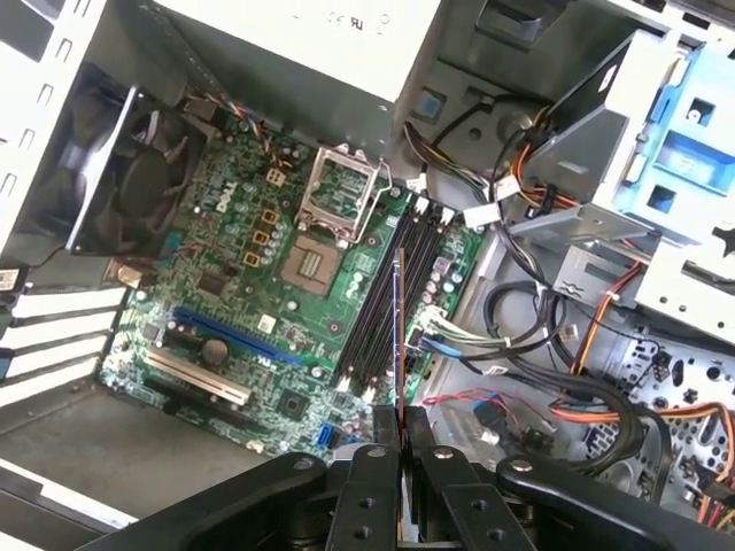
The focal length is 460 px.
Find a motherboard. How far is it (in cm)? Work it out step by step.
Position in the image: (256, 338)
Edge pixels: (234, 441), (357, 156)
Apparent span = √((357 − 234)² + (441 − 156)²) = 310 px
True span ≈ 24.6 cm
Distance from the camera = focal length × true span / apparent span = 460 × 24.6 / 310 = 36.5 cm
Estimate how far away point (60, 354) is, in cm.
31.3
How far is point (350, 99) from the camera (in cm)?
24.1
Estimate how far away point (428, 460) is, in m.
0.111
